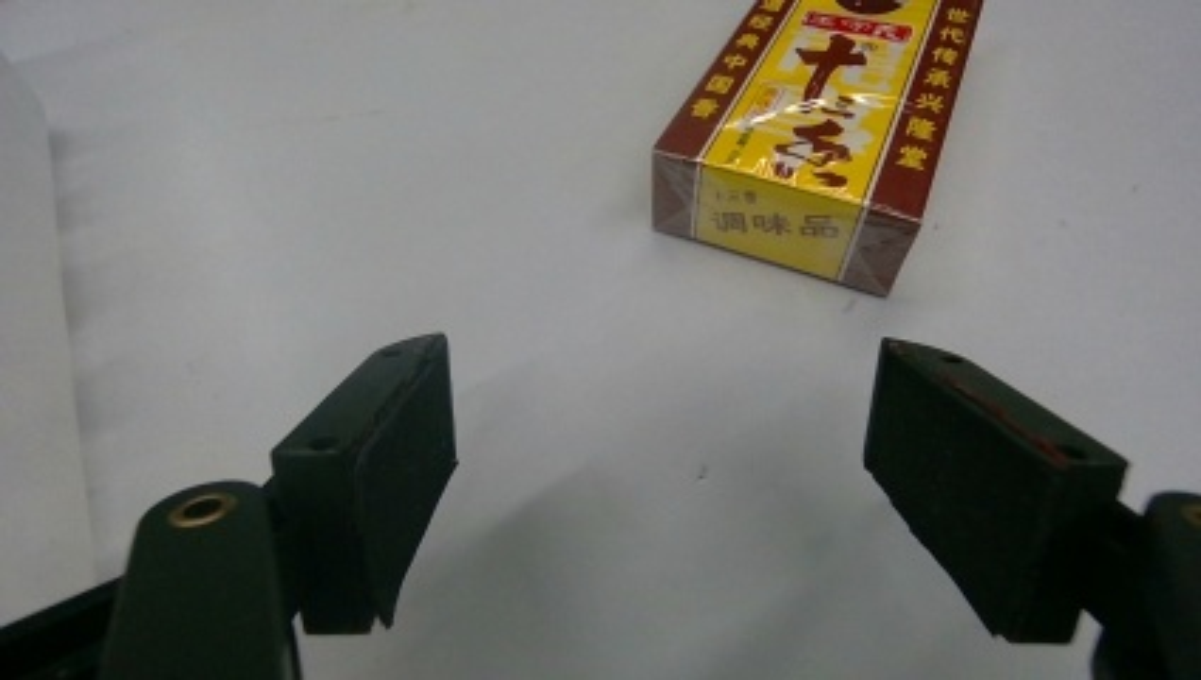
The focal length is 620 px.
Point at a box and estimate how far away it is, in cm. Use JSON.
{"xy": [797, 148], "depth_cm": 13.5}
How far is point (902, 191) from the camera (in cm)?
12.5
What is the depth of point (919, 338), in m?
0.132
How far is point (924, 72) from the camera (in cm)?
15.0
